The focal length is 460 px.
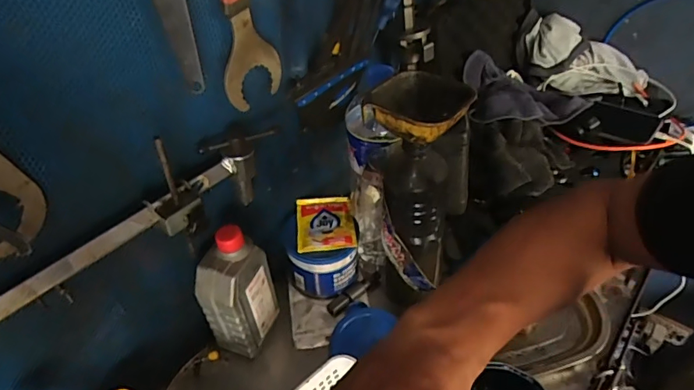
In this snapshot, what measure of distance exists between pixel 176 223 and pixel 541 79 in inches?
28.90

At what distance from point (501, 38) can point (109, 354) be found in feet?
2.714

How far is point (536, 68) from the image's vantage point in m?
0.870

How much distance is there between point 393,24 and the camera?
0.660 meters

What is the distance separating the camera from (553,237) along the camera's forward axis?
35.3 cm

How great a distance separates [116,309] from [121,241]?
101mm

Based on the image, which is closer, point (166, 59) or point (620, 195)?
point (620, 195)

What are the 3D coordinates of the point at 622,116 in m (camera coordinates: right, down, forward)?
(0.449, -0.128, 0.758)

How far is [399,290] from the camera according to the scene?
0.666 metres

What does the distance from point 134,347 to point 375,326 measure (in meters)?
0.298

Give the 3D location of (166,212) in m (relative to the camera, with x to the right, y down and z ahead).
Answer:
(-0.176, 0.017, 0.453)

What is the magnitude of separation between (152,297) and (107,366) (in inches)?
3.24

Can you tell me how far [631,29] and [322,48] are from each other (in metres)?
0.631

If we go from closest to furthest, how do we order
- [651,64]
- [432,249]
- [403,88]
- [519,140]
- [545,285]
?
1. [545,285]
2. [403,88]
3. [432,249]
4. [519,140]
5. [651,64]

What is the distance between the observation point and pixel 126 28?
1.321 ft

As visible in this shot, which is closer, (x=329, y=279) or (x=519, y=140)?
(x=329, y=279)

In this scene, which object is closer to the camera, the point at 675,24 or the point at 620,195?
the point at 620,195

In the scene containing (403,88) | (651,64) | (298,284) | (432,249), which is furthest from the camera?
(651,64)

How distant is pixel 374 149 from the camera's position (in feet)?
1.800

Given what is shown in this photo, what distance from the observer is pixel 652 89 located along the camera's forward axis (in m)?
0.839

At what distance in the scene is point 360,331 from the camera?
0.623 meters

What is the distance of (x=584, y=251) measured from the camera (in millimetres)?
349

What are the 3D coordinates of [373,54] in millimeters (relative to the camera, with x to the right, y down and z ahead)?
(37, -195, 644)
